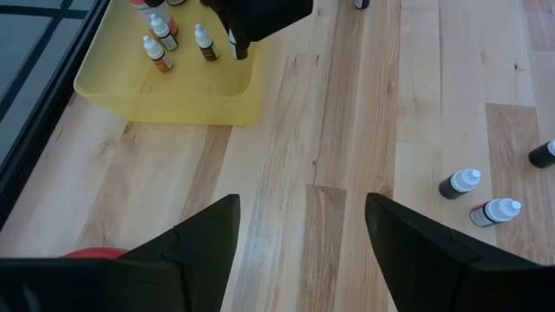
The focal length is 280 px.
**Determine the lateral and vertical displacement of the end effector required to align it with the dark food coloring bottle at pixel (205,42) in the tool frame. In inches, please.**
3.8 inches left; 2.8 inches up

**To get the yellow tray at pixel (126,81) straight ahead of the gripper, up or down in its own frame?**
Up

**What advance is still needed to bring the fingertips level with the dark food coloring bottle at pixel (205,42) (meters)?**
Approximately 0.252 meters

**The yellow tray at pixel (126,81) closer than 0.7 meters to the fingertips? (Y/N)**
Y

